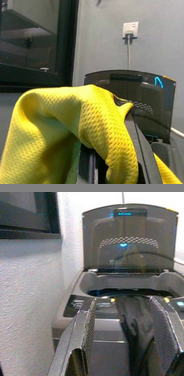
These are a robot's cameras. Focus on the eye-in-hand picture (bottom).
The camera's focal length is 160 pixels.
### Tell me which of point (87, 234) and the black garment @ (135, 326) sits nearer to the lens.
The nearer one is the black garment @ (135, 326).

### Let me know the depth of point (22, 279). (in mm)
Estimated at 505 mm.

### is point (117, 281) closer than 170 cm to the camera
yes

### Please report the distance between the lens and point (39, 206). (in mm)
It's about 728 mm away.

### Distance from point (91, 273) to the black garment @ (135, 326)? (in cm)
40.6 cm

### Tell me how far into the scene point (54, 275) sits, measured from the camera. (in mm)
That's 806 mm.

